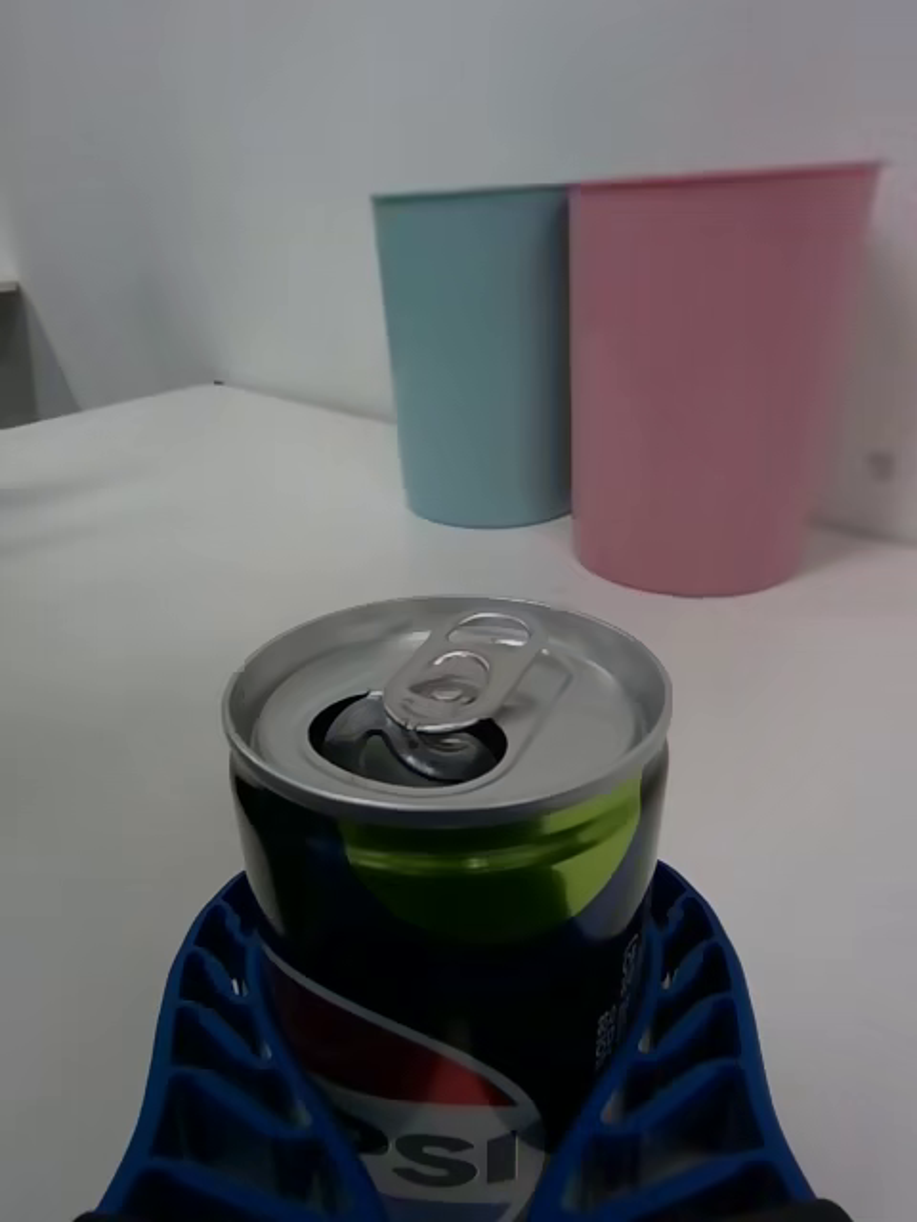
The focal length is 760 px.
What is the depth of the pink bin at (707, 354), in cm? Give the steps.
True size ≈ 21.8 cm
Edge pixels: (724, 174), (724, 594)
Size in the image = 594 − 174 = 420 px
Distance = focal length × true size ÷ size in the image = 760 × 21.8 ÷ 420 = 39.4 cm
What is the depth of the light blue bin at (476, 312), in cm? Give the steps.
True size ≈ 21.4 cm
Edge pixels: (469, 193), (490, 525)
Size in the image = √((490 − 469)² + (525 − 193)²) = 333 px
Distance = focal length × true size ÷ size in the image = 760 × 21.4 ÷ 333 = 48.8 cm
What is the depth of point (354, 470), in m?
0.69
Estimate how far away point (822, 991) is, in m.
0.23
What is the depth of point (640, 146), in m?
0.51
